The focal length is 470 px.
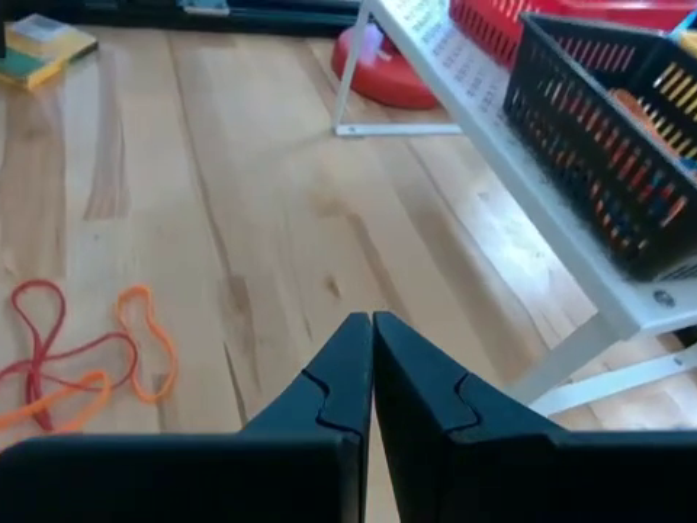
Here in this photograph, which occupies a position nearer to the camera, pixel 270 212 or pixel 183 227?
pixel 183 227

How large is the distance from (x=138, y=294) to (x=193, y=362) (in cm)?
6.1

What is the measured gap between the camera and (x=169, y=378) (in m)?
0.27

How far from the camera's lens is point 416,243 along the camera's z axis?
392 millimetres

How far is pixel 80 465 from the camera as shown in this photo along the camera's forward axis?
0.03 meters

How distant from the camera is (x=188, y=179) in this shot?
0.37 m

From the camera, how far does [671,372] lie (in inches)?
14.51

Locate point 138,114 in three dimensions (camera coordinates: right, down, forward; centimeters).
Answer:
(-18.4, -12.9, 40.8)

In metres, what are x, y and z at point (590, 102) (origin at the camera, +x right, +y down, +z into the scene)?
(0.105, -0.069, 0.207)

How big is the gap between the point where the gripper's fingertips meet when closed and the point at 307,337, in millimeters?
206

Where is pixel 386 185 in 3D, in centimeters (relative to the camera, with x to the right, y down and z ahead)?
(3.4, -6.9, 42.9)

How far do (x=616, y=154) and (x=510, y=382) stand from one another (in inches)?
7.14

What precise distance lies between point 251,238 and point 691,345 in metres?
0.37

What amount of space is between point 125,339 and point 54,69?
0.29 meters

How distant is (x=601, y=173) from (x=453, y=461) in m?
0.19

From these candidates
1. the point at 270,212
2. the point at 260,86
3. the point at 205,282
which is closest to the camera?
the point at 205,282

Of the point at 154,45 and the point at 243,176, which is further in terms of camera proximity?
the point at 154,45

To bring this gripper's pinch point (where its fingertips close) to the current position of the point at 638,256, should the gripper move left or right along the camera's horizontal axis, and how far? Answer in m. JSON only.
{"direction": "right", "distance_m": 0.114}

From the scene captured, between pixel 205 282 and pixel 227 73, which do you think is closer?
pixel 205 282

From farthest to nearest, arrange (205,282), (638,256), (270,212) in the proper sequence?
(270,212) > (205,282) > (638,256)

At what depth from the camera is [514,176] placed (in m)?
0.25

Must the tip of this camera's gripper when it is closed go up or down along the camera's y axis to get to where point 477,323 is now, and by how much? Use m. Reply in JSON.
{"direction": "down", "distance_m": 0.028}

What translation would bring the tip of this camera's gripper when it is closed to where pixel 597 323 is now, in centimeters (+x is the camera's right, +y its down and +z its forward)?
(10.4, 1.0, 10.5)

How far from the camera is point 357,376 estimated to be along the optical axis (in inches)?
2.90

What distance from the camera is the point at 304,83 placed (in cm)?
50.4

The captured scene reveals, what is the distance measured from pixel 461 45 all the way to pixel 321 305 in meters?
0.20

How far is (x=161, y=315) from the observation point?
0.29 metres
